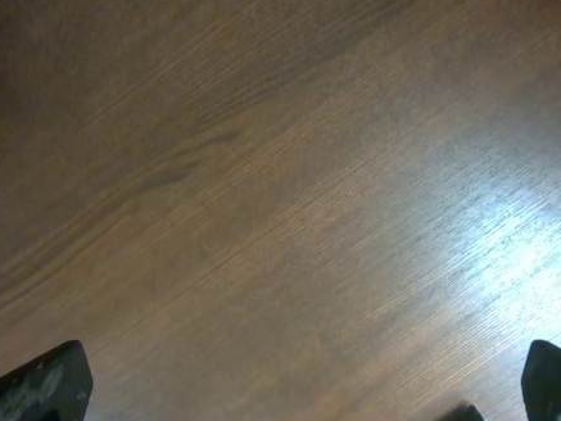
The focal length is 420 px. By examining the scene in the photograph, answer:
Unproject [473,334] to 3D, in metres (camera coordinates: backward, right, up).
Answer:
(-0.352, 0.169, -0.109)

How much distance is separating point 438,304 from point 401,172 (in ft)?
0.393

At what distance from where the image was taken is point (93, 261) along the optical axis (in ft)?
1.112

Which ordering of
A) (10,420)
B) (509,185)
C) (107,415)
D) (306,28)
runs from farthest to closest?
(107,415) → (509,185) → (306,28) → (10,420)

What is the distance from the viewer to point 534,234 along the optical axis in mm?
334

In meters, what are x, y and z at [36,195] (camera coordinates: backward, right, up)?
(-0.328, -0.184, 0.011)

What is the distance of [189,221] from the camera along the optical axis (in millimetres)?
332

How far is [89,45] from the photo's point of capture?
30.6cm

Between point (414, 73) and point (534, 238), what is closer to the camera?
point (414, 73)

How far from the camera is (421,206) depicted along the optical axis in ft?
1.080

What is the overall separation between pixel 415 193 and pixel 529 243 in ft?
0.362

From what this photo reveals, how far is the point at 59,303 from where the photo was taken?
0.346 m

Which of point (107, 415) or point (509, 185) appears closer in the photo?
point (509, 185)

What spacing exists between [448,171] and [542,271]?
0.409 feet

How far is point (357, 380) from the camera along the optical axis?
361 millimetres

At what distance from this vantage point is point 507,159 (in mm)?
321

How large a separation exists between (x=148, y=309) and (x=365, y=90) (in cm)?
24.5

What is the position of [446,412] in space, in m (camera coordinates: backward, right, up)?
(-0.368, 0.152, -0.185)

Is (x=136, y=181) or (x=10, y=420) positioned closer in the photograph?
(x=10, y=420)

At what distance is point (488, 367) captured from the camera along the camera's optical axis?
14.14 inches

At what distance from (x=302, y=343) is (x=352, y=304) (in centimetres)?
5.4

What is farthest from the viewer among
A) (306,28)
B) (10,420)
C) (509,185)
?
(509,185)

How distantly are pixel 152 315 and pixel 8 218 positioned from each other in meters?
0.131
